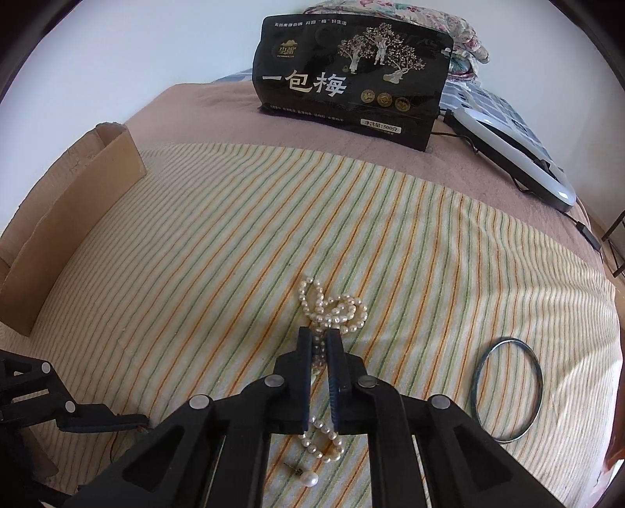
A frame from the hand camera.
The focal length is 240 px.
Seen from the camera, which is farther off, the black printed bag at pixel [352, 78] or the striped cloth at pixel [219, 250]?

black printed bag

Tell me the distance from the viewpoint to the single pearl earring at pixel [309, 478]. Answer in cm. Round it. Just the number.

8

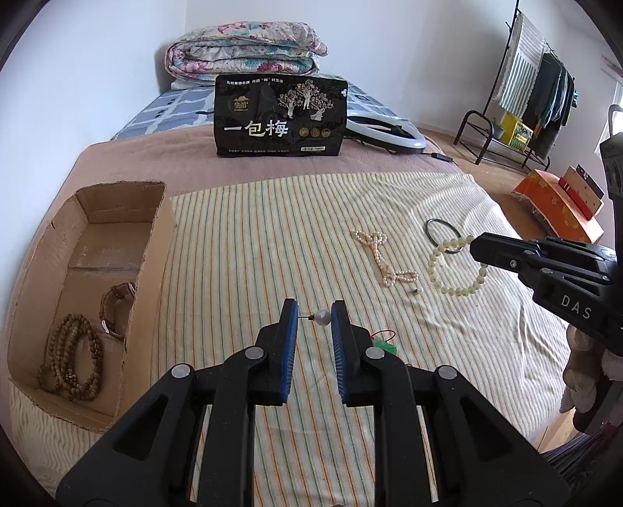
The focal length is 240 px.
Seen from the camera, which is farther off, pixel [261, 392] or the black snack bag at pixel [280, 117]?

black snack bag at pixel [280, 117]

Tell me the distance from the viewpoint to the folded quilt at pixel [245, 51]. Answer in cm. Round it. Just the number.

78

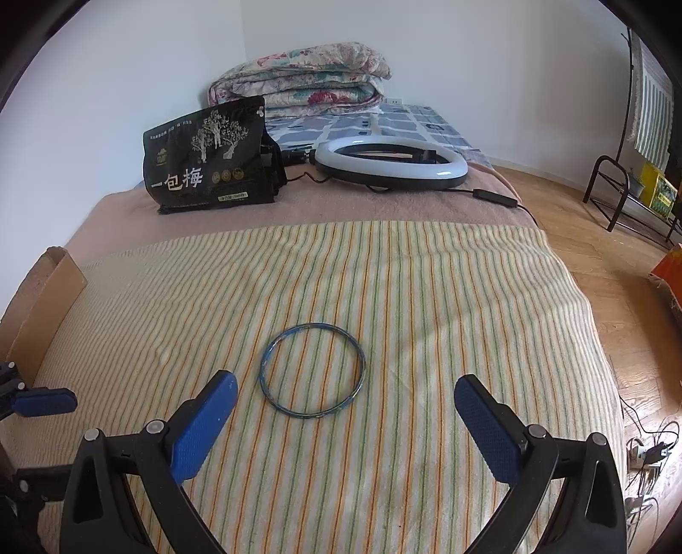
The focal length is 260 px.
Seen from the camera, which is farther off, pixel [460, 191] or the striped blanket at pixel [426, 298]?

pixel [460, 191]

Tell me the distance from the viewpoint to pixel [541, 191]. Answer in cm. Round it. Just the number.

109

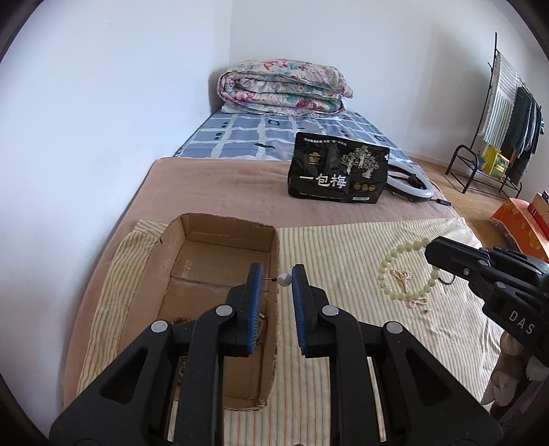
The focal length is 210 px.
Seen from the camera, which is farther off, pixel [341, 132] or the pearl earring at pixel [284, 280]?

pixel [341, 132]

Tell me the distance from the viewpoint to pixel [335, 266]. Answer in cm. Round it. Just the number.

35

